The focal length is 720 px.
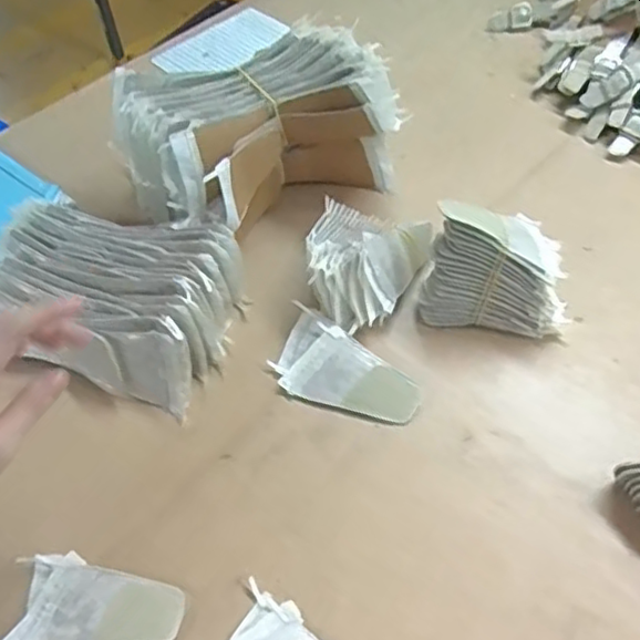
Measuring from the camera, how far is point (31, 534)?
473 mm

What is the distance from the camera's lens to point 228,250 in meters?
0.57

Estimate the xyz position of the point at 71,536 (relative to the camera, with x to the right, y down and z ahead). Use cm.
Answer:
(-16.2, 14.1, 47.2)

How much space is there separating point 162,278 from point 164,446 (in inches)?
4.96

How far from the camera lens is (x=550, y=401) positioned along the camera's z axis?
0.51m

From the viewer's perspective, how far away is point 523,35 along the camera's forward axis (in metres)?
0.80

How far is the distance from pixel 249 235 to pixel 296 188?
0.230ft

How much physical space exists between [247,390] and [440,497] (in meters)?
0.16

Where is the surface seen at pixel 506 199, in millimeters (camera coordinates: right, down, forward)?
(168, -108, 647)

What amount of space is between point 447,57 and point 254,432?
49.5 cm

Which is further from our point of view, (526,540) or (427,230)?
(427,230)

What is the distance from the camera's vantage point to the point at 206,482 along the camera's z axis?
0.49 m

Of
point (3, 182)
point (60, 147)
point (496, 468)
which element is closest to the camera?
point (496, 468)

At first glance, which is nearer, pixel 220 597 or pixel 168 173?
pixel 220 597

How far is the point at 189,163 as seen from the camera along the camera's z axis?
0.56 metres

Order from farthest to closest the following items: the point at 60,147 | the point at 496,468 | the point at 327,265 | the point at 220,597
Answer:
the point at 60,147, the point at 327,265, the point at 496,468, the point at 220,597

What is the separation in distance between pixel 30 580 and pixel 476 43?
0.68m

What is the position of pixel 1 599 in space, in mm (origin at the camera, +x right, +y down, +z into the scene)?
(-198, 174, 450)

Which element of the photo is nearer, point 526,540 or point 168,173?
point 526,540

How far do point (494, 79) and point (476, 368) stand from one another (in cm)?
36.8

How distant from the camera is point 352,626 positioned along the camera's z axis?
0.43 metres

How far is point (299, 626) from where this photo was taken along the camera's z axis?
0.42m

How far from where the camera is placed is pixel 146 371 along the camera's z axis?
1.720ft
